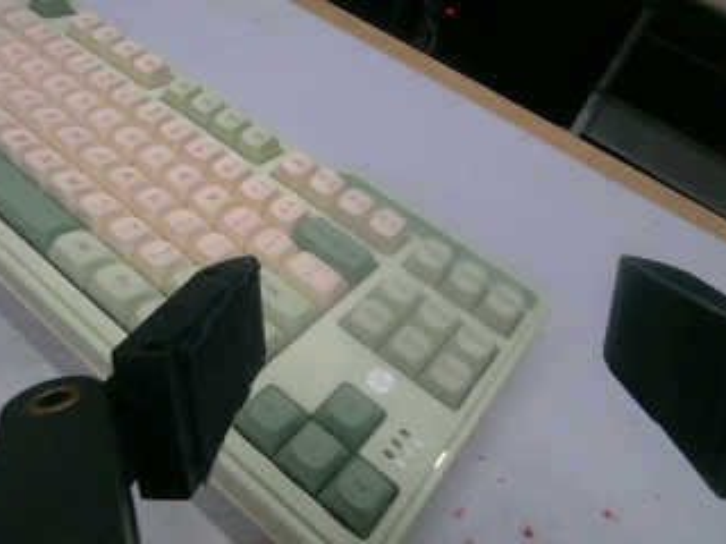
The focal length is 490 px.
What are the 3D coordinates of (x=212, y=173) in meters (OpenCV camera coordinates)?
(-0.071, -0.047, 0.240)

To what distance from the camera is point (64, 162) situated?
0.744 ft

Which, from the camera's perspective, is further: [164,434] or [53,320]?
[53,320]

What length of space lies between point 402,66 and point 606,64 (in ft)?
4.224

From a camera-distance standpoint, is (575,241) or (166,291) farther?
(575,241)

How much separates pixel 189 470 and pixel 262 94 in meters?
0.343

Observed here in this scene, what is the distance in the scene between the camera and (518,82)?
1.674 metres

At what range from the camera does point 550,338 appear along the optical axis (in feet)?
0.853

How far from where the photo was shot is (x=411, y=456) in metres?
0.170

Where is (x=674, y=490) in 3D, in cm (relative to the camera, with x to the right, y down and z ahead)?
(14.0, 9.8, 21.1)

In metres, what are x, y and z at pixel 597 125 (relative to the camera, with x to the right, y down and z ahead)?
(0.757, -0.472, 1.535)

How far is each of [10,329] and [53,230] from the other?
4.1cm

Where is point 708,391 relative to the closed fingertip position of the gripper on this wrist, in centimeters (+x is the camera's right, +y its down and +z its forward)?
(3.6, 1.2, -4.1)

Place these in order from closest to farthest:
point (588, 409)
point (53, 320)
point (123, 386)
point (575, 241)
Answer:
point (123, 386) < point (53, 320) < point (588, 409) < point (575, 241)

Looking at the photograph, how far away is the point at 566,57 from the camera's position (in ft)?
5.027

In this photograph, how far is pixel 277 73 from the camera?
39.8 centimetres

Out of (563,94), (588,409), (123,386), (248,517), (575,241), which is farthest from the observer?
(563,94)

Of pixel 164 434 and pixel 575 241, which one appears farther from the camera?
pixel 575 241

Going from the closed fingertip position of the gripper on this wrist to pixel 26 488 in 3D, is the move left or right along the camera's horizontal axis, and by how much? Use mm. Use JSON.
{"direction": "left", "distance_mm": 51}

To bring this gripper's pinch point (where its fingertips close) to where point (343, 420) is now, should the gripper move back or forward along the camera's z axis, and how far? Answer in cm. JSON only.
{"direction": "forward", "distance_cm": 5.6}

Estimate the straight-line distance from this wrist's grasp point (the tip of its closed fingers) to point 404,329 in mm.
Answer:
88

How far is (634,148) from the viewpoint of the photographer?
4.923 ft

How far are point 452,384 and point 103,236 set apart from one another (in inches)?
5.97

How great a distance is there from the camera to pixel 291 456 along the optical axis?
0.517 ft

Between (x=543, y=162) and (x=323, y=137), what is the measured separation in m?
0.184

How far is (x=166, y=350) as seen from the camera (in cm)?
6.7

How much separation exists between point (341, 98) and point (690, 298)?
13.98 inches
